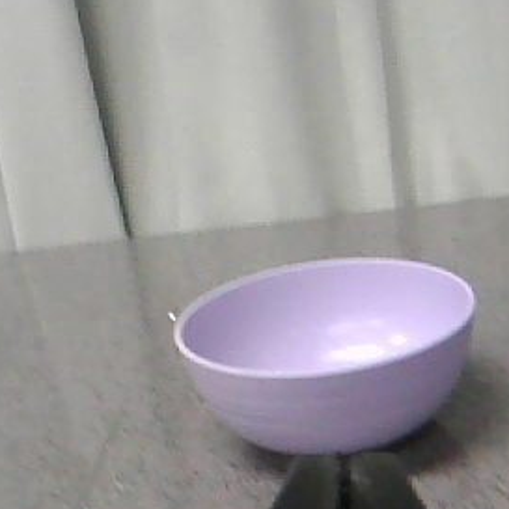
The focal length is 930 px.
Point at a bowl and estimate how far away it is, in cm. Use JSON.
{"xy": [299, 349], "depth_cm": 46.1}
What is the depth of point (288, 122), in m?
0.774
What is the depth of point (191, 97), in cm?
77.5
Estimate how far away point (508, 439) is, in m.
0.405
